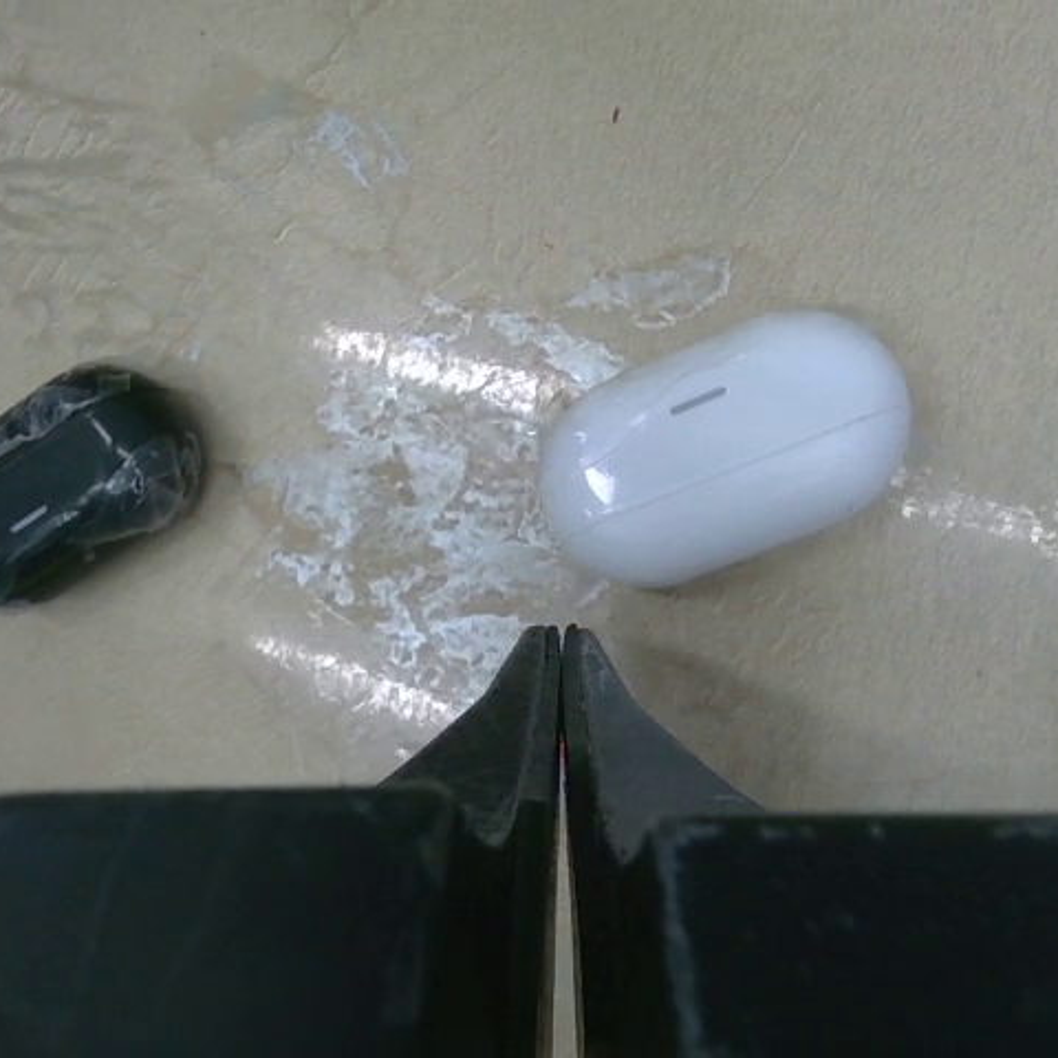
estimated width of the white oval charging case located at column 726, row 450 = 0.037 m.
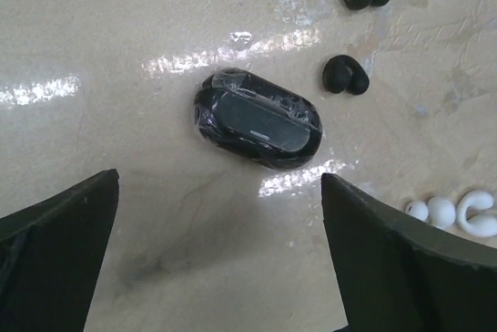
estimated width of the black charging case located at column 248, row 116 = 0.038 m.
